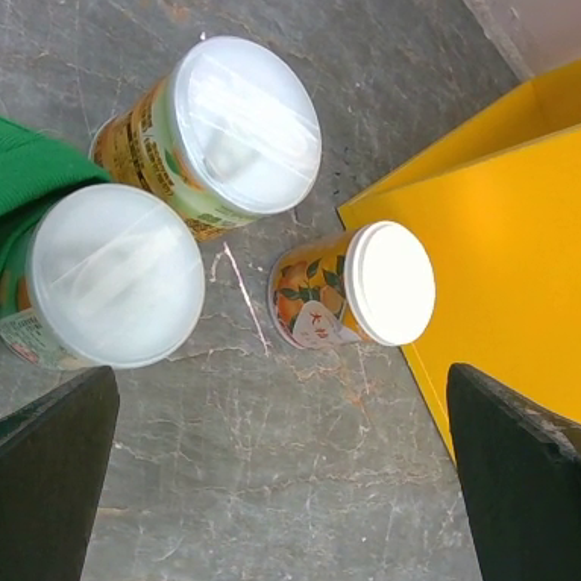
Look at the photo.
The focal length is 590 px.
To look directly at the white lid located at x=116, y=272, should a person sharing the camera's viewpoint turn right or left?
left

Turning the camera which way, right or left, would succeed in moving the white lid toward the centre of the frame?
left

